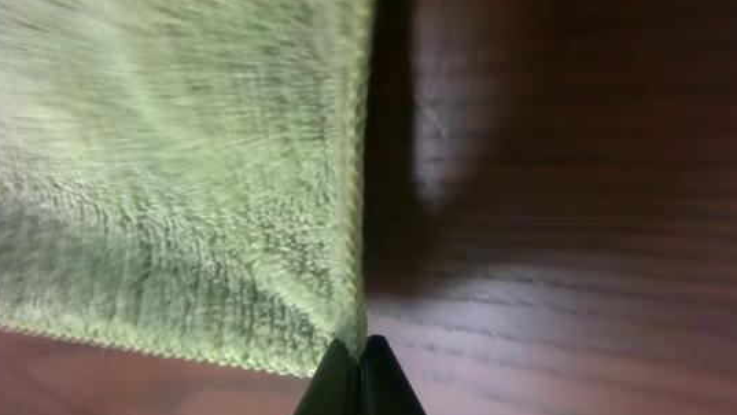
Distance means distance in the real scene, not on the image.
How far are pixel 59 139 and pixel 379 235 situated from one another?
0.282ft

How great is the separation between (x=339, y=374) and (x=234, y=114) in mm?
55

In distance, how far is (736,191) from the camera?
6.9 cm

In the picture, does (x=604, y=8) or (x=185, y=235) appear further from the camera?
(x=185, y=235)

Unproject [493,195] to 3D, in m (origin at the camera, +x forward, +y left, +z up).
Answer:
(0.083, -0.023, 0.002)

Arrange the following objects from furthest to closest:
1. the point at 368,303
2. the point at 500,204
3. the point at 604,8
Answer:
the point at 368,303 > the point at 500,204 > the point at 604,8

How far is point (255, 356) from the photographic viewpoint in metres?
0.125

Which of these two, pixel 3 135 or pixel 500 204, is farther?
pixel 3 135

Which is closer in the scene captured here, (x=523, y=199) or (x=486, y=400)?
(x=523, y=199)

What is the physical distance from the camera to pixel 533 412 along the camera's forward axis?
10.8cm

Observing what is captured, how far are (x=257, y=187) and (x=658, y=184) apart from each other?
0.249 ft

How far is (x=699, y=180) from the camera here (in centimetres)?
7.0

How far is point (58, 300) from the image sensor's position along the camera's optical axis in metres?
0.139

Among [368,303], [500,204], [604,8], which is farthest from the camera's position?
[368,303]

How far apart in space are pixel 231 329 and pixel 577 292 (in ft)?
0.291

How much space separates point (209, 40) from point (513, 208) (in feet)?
0.216

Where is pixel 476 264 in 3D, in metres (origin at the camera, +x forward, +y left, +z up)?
(0.092, -0.022, -0.012)

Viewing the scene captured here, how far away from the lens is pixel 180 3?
8.2 cm

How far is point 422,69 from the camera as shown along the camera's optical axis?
7.5 centimetres

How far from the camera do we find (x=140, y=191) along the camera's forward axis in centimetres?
11.1

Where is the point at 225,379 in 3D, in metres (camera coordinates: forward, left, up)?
(0.150, 0.049, -0.059)

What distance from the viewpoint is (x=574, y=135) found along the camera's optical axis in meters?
0.073
